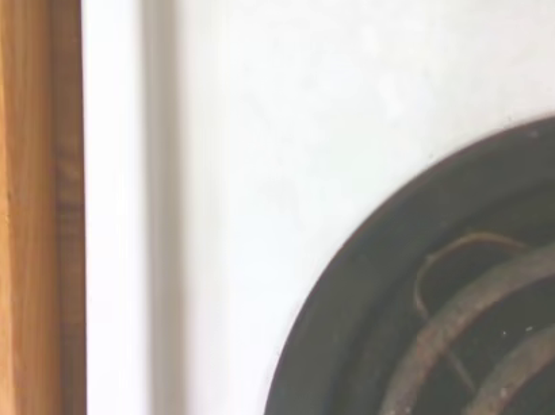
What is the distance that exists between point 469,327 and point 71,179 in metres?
0.12

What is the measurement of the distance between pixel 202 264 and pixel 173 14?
68 mm

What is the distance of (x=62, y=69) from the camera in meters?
0.23

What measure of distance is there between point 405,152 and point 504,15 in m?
0.04

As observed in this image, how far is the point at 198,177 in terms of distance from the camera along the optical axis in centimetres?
22.1

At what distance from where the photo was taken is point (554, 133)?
0.20 metres

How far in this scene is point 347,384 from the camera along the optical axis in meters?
0.21

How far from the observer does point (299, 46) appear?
218 mm

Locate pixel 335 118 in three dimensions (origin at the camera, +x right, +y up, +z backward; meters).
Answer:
(0.015, 0.024, -0.216)

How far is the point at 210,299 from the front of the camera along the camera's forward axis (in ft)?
0.73

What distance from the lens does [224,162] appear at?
220mm

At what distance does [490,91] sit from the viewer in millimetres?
210

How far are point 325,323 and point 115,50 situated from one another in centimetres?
9.1

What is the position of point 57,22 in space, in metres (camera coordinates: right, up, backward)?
(-0.062, 0.053, -0.236)

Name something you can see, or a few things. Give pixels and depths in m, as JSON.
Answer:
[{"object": "coil burner", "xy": [547, 369], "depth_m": 0.200}]
